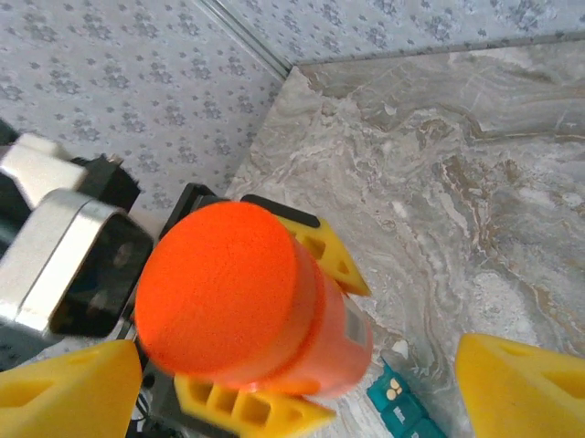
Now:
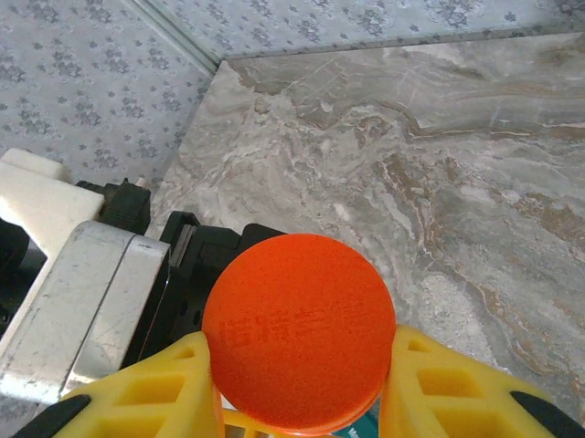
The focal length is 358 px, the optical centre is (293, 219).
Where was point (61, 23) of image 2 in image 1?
[159, 37]
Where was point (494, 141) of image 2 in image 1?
[558, 145]
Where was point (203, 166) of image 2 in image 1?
[271, 164]
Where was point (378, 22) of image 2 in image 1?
[446, 28]
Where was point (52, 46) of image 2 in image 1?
[151, 57]
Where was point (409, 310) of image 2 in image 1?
[459, 304]
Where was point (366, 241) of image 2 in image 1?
[422, 237]
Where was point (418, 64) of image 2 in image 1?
[484, 68]
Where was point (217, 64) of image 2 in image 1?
[288, 69]
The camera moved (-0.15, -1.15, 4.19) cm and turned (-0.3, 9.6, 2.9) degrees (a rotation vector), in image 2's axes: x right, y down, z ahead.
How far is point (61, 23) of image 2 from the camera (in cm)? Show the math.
In image 1: (159, 37)
Lens distortion: small
Without the rotation = (159, 37) rotated by (0.3, -9.6, -2.9) degrees = (75, 28)
Disparity in x = 75 - 61 = 14 px
Pixels from centre = 75 - 293 = -218 px
Depth = (focal length · move right - pixels from centre · move ahead) / disparity = (358 · (-0.15) - (-218) · 4.19) / 14 = (-53.7 - (-913.42)) / 14 = 859.72 / 14 = 61.4 cm
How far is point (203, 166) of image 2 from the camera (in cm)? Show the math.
In image 1: (271, 164)
Lens distortion: small
Without the rotation = (271, 164) rotated by (0.3, -9.6, -2.9) degrees = (207, 163)
Disparity in x = 207 - 203 = 4 px, too small to triangulate
Depth ≈ 67.0 cm
